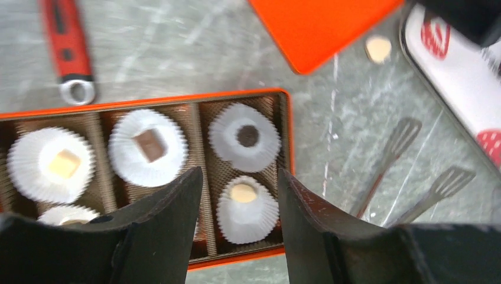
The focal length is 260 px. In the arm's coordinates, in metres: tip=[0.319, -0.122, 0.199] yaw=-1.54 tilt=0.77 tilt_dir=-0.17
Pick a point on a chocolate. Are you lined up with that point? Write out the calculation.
Chocolate: pixel (247, 135)
Spot straight below the gripper: (219, 139)
Error right in the picture ≈ 0.037 m
Error up in the picture ≈ 0.004 m
Picture right, in the arm's axes = (cos(yaw), sin(yaw)) = (cos(-1.54), sin(-1.54)) = (0.031, -1.000)
Picture up, in the arm's axes = (-sin(yaw), cos(yaw)) = (1.000, 0.031)
Move = error right · picture right + error up · picture up = 0.037 · (0.031, -1.000) + 0.004 · (1.000, 0.031) = (0.005, -0.037) m
New position = tip + move = (0.319, -0.122) + (0.005, -0.037) = (0.324, -0.159) m
Length of the move = √(0.005² + (-0.037)²) = 0.037 m
Lined up (within 0.02 m)? 0.037 ≥ 0.02, so no
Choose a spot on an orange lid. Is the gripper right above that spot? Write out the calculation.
Orange lid: pixel (314, 26)
Spot straight below the gripper: (219, 139)
Error right in the picture ≈ 0.122 m
Error up in the picture ≈ 0.143 m
Picture right, in the arm's axes = (cos(yaw), sin(yaw)) = (cos(-1.54), sin(-1.54)) = (0.031, -1.000)
Picture up, in the arm's axes = (-sin(yaw), cos(yaw)) = (1.000, 0.031)
Move = error right · picture right + error up · picture up = 0.122 · (0.031, -1.000) + 0.143 · (1.000, 0.031) = (0.147, -0.118) m
New position = tip + move = (0.319, -0.122) + (0.147, -0.118) = (0.466, -0.240) m
Length of the move = √(0.147² + (-0.118)²) = 0.189 m
Lined up (within 0.02 m)? 0.189 ≥ 0.02, so no
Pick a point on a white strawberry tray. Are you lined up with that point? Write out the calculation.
White strawberry tray: pixel (459, 66)
Spot straight below the gripper: (219, 139)
Error right in the picture ≈ 0.350 m
Error up in the picture ≈ 0.103 m
Picture right, in the arm's axes = (cos(yaw), sin(yaw)) = (cos(-1.54), sin(-1.54)) = (0.031, -1.000)
Picture up, in the arm's axes = (-sin(yaw), cos(yaw)) = (1.000, 0.031)
Move = error right · picture right + error up · picture up = 0.350 · (0.031, -1.000) + 0.103 · (1.000, 0.031) = (0.114, -0.347) m
New position = tip + move = (0.319, -0.122) + (0.114, -0.347) = (0.433, -0.469) m
Length of the move = √(0.114² + (-0.347)²) = 0.365 m
Lined up (within 0.02 m)? 0.365 ≥ 0.02, so no
